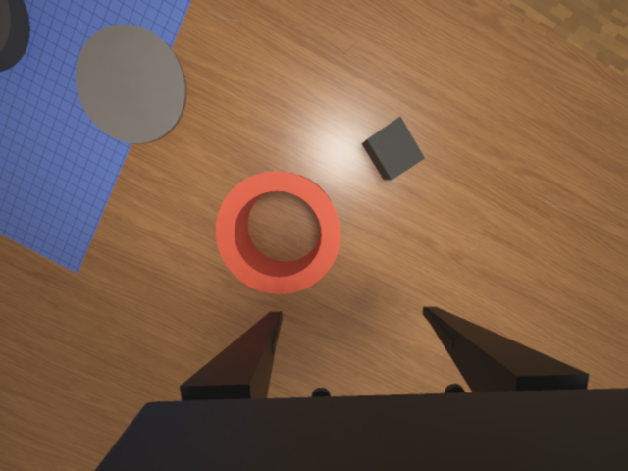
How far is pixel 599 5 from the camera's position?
87.2cm

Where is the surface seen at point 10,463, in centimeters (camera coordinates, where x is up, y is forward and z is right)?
(-29.1, 36.0, -38.7)

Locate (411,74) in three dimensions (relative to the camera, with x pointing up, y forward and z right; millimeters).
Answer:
(149, 261, 90)

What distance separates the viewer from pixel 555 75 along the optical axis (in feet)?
0.85

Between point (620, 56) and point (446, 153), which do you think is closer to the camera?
point (446, 153)

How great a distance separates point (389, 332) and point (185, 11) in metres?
0.37

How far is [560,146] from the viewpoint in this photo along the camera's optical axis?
0.27 meters

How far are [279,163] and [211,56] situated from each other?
0.11 m

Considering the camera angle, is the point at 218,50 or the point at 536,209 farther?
the point at 536,209

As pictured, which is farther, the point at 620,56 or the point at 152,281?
the point at 620,56

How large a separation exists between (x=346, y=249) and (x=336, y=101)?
0.475 ft

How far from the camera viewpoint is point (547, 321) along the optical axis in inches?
12.09

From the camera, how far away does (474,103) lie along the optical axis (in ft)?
0.87

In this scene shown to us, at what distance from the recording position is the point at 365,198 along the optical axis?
285 millimetres

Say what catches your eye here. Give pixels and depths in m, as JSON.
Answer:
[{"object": "block", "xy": [392, 149], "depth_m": 0.242}, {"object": "coaster", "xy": [130, 83], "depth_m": 0.264}]

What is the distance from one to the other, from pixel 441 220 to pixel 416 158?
0.258ft

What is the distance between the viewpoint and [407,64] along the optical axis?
260 mm

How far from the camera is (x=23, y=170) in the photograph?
0.29m
